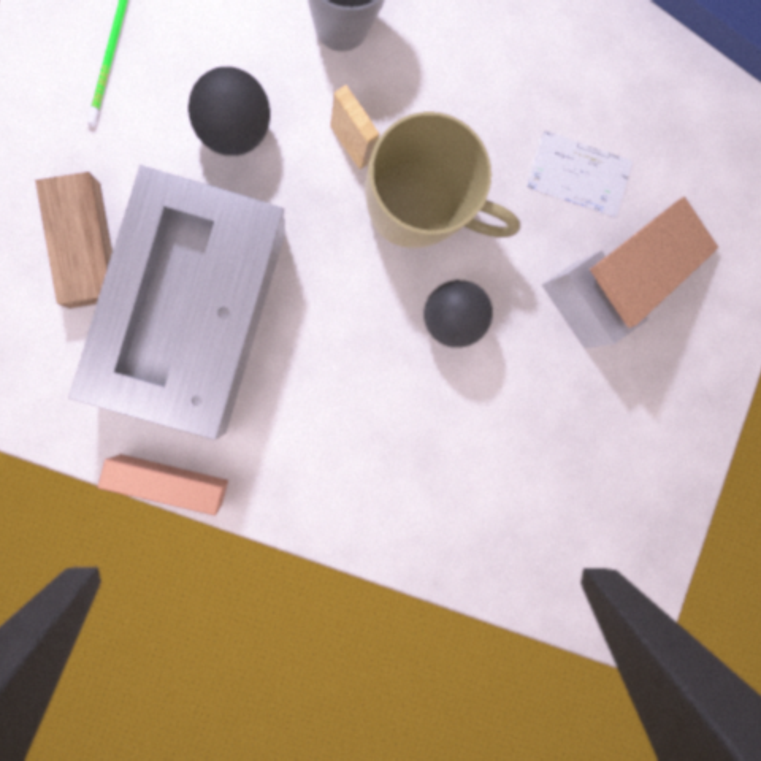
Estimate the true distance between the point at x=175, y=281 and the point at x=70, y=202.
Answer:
11.0 centimetres
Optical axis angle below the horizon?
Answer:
82 deg
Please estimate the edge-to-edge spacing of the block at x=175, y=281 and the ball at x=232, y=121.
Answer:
3.8 centimetres
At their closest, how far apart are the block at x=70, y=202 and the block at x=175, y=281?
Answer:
0.5 centimetres
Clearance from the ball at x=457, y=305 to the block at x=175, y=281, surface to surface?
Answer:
12.9 centimetres
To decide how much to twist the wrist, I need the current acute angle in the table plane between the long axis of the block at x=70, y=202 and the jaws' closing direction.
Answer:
80 deg
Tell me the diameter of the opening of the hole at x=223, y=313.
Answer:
0.9 centimetres
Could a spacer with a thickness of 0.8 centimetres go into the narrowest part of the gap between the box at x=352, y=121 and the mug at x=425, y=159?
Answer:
no
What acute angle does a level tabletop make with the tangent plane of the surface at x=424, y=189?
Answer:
0 deg
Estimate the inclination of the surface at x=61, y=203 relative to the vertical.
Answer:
90 deg
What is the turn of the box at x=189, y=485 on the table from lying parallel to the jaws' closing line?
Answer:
14 deg
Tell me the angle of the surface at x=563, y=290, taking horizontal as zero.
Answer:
90 deg
